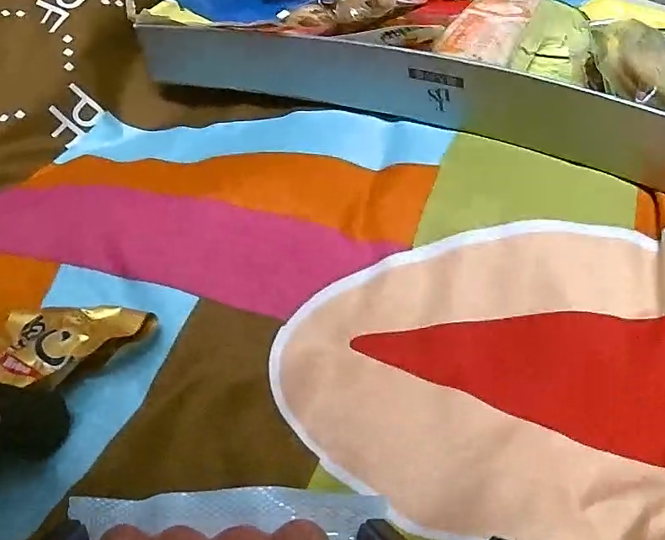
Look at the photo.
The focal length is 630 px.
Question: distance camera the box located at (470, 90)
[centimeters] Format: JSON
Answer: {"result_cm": 24.5}

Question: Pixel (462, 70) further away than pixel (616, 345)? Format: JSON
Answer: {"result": true}

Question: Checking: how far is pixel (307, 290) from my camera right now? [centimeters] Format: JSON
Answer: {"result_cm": 22.2}

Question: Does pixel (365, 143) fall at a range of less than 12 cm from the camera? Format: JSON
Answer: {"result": false}

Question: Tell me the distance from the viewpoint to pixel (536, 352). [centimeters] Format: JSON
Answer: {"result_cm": 19.5}

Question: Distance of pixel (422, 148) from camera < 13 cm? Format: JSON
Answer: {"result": false}

